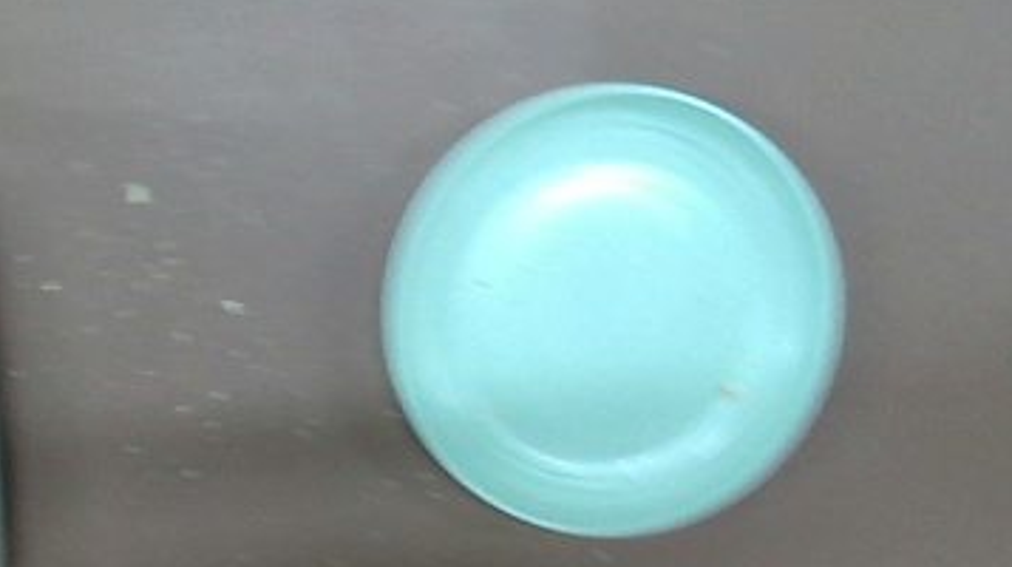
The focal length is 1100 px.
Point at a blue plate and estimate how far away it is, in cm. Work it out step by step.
Location: (613, 287)
Endpoints: (384, 310), (840, 310)
Size in pixels = 840 − 384 = 456 px
Physical size ≈ 20.2 cm
Depth = focal length × physical size ÷ size in pixels = 1100 × 20.2 ÷ 456 = 48.7 cm
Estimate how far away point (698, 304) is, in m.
0.50
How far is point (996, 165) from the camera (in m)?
0.49
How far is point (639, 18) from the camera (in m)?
0.48
